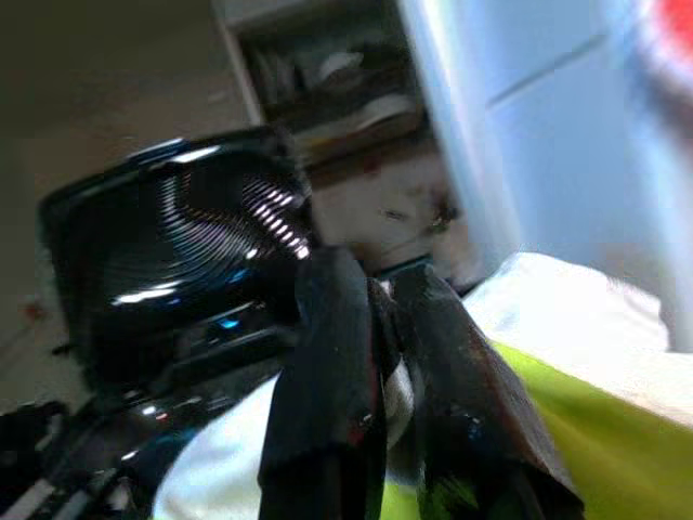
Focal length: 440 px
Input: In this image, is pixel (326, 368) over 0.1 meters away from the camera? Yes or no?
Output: No
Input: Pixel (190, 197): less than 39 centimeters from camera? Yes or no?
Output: No
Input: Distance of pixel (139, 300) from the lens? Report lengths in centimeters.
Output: 75.4 centimeters
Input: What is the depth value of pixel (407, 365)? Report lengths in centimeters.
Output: 7.0 centimeters
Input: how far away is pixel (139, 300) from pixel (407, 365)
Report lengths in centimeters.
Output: 77.7 centimeters
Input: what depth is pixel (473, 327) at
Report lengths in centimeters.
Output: 7.0 centimeters
